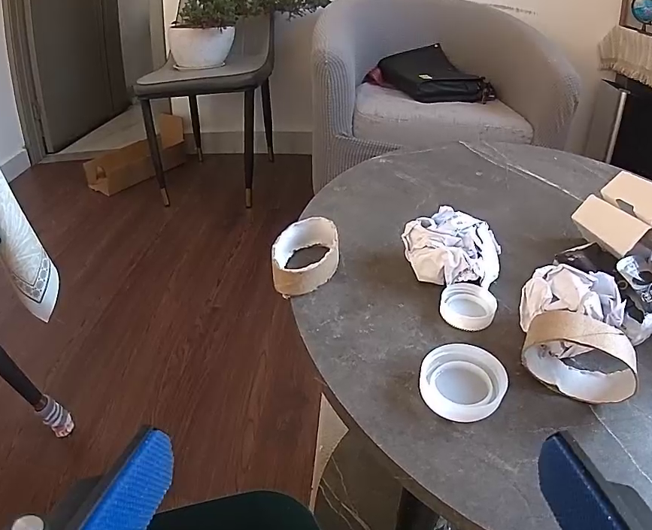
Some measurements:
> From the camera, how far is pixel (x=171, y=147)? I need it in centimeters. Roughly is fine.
Estimated at 172 centimeters.
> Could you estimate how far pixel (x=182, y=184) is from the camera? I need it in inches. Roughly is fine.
It's roughly 65 inches from the lens.
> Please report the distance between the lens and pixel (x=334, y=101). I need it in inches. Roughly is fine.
It's about 43 inches away.
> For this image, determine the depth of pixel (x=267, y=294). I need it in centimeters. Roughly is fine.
It's about 110 centimeters away.
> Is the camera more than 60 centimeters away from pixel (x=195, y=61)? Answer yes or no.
yes
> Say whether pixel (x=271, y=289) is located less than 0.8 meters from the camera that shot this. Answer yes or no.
no
